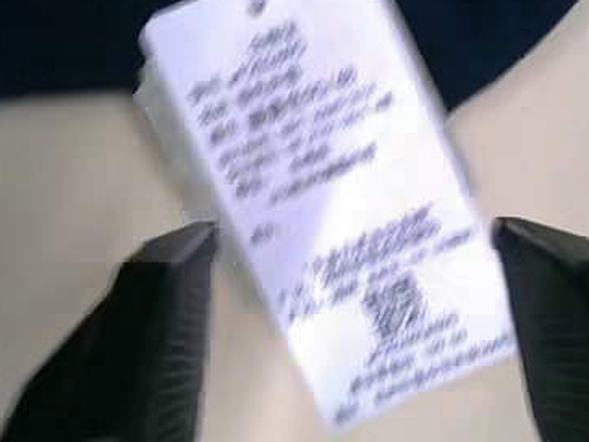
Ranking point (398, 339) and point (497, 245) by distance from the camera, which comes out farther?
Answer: point (398, 339)
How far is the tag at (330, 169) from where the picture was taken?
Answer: 4.9 inches
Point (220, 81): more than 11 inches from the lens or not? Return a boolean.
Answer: false
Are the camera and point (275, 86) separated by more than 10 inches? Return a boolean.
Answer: false
